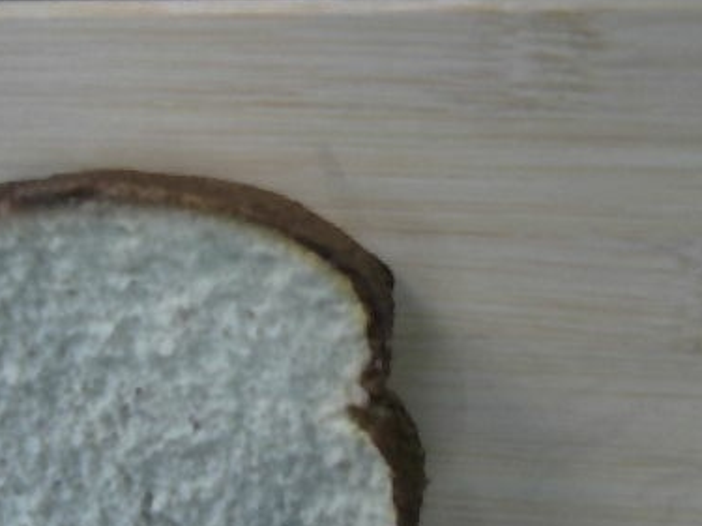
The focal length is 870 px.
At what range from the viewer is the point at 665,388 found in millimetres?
150

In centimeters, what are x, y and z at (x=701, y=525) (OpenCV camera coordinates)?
(6.2, 4.6, 15.5)

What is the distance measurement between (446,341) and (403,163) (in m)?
0.031

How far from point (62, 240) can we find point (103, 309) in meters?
0.012

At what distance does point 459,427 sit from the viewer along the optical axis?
15.4 cm

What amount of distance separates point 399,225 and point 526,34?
0.115 ft

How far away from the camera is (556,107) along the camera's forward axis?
0.140m

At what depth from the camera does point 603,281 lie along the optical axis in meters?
0.146

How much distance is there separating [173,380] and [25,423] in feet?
0.088

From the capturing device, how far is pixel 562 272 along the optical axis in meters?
0.146

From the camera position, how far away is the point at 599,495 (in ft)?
0.509

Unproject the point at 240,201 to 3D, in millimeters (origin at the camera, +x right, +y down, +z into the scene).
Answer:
(-17, -10, 135)

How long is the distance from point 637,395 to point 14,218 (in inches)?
4.17

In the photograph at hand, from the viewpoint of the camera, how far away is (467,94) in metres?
0.140

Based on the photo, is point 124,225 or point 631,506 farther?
point 631,506

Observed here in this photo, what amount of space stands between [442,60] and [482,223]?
0.087 ft

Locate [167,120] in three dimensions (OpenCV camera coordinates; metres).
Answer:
(-0.030, -0.024, 0.145)

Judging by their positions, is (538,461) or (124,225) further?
(538,461)

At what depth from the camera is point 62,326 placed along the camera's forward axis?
5.28 inches

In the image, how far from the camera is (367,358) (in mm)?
132
